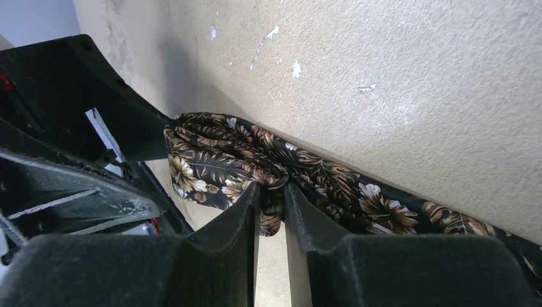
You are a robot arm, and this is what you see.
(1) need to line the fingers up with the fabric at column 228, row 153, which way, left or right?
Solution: Left.
